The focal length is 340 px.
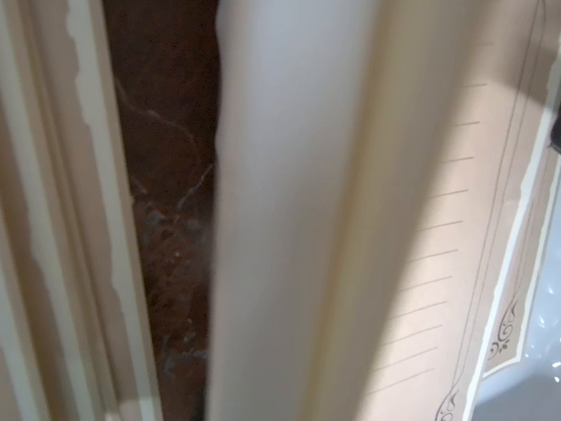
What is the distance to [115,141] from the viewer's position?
65 mm

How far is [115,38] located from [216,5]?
2.4 cm

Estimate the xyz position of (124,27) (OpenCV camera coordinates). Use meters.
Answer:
(-0.031, -0.035, 0.065)

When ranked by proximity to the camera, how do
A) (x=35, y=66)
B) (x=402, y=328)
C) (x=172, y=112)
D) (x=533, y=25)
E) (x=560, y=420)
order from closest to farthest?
(x=35, y=66) < (x=172, y=112) < (x=533, y=25) < (x=402, y=328) < (x=560, y=420)

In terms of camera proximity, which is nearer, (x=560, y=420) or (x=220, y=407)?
(x=220, y=407)

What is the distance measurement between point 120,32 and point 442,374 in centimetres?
16.6

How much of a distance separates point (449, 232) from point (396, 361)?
0.171ft

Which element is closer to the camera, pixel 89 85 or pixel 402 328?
pixel 89 85

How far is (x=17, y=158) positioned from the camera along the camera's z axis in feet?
0.18

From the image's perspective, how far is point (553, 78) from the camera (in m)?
0.13

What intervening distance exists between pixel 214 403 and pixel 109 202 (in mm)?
50

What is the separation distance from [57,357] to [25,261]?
0.02 metres

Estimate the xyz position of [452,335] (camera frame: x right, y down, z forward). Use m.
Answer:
(0.069, 0.047, 0.151)

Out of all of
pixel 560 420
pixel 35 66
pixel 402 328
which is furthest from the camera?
pixel 560 420

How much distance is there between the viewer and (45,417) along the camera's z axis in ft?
0.25

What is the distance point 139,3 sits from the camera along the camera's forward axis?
6.5 cm

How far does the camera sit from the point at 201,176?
0.287 feet

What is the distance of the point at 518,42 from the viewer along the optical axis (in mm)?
122

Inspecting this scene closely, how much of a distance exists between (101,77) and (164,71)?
0.053 ft

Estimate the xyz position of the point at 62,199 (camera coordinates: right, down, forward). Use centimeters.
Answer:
(-4.3, -0.2, 6.3)

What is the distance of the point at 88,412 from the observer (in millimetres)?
83

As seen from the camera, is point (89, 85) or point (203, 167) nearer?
point (89, 85)

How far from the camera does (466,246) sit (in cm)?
14.3
